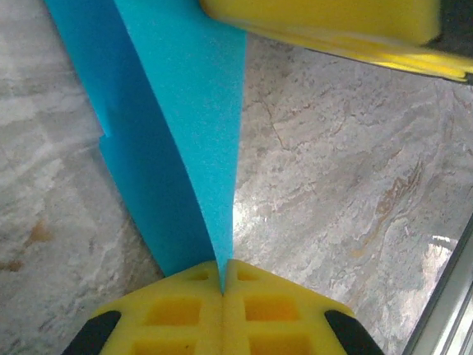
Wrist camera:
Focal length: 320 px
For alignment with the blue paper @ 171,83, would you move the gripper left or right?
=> Relative to the end effector, the blue paper @ 171,83 falls on the left.
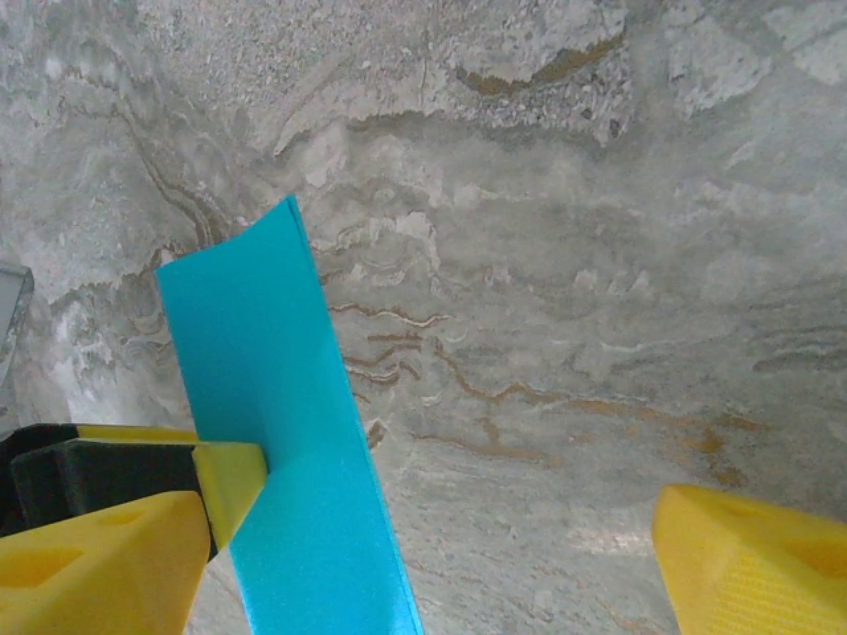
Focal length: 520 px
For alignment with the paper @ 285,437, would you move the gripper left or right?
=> Relative to the end effector, the paper @ 285,437 falls on the left.
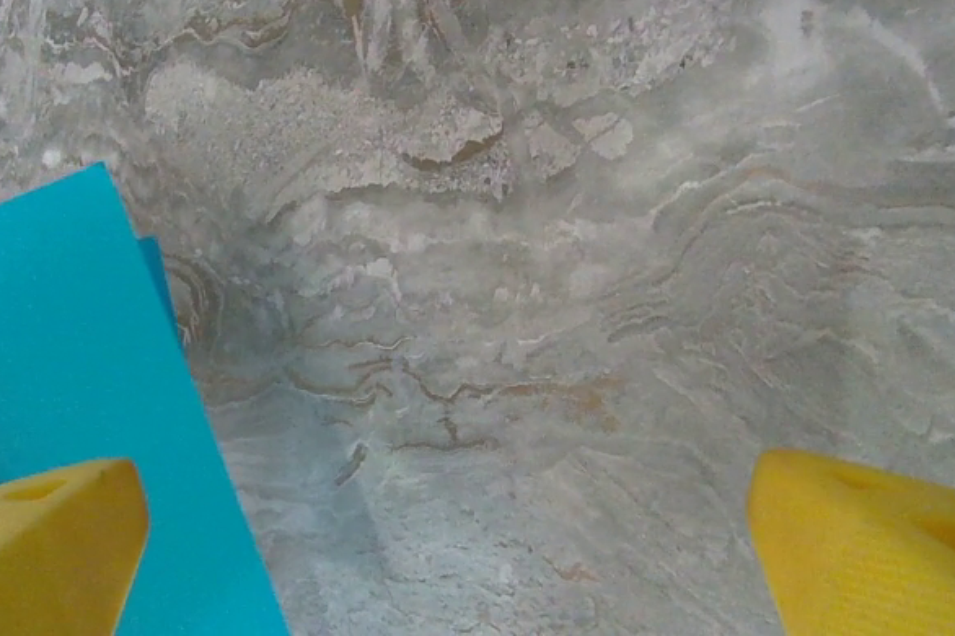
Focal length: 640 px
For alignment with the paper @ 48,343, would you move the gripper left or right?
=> Relative to the end effector, the paper @ 48,343 falls on the left.
